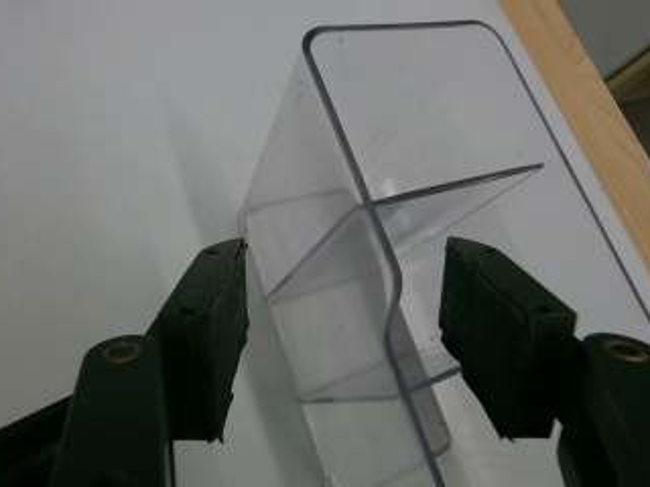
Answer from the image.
Looking through the camera, pixel (543, 350) is about 7.3 cm away.
The offset in depth of pixel (157, 35) relative to pixel (185, 293) is 12.6 cm.
Measured from the camera, pixel (183, 185) is 18.5 cm away.
Going straight from pixel (557, 43) to pixel (185, 293) covers 37.1 cm.
